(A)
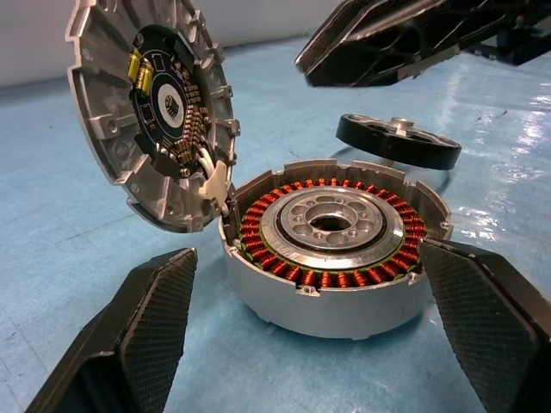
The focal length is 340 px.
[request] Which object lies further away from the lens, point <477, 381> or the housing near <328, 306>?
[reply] the housing near <328, 306>
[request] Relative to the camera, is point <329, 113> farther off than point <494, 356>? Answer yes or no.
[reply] yes
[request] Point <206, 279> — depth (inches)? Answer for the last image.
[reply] 6 inches
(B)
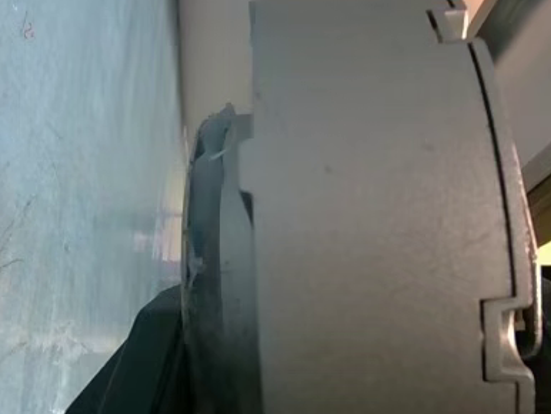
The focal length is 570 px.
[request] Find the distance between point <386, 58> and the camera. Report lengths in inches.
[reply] 3 inches
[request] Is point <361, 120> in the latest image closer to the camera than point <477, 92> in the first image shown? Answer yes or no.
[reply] yes
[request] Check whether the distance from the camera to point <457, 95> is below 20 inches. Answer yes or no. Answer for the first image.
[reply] yes
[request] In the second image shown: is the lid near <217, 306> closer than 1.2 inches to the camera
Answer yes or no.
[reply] no
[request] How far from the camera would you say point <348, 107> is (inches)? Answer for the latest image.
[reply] 3 inches
